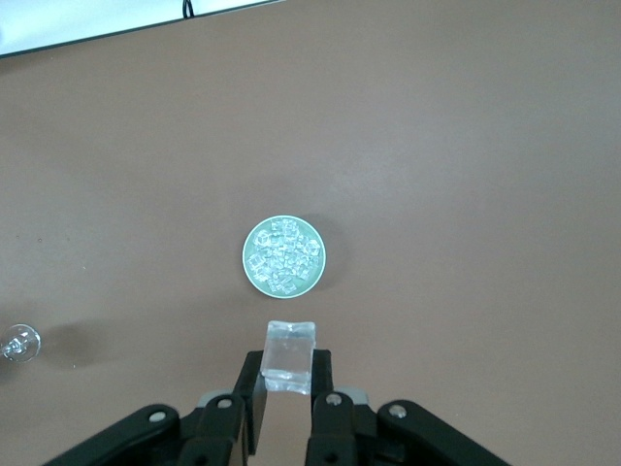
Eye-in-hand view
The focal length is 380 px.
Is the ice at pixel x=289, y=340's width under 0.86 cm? Nope.
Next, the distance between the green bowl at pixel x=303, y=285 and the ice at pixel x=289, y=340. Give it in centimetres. I'd say 46.1 cm.
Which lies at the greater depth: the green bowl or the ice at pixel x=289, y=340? The green bowl.
